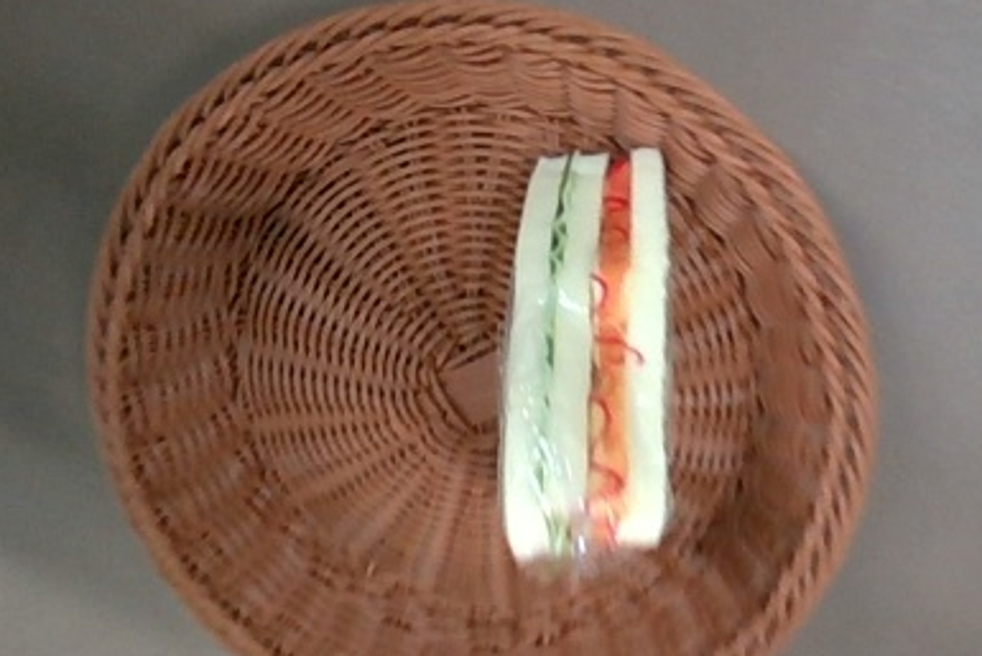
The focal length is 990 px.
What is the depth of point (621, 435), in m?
0.29
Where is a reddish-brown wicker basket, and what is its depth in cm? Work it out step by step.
Location: (266, 371)
Edges: (129, 515), (834, 238)
Size in pixels = sqrt((834 - 129)**2 + (515 - 238)**2) = 757 px
Physical size ~ 28.8 cm
Depth = focal length * physical size / size in pixels = 990 * 28.8 / 757 = 37.7 cm
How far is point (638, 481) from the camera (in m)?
0.29
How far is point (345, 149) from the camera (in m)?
0.38
